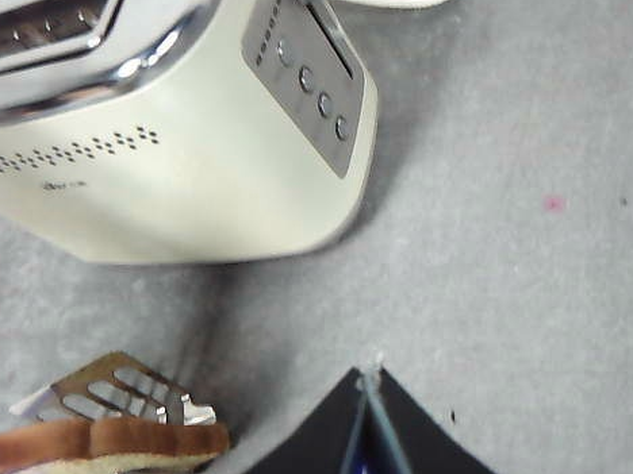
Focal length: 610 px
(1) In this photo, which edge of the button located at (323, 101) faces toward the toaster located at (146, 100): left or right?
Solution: left
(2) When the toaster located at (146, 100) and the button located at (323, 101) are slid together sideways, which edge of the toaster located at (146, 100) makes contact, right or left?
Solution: right
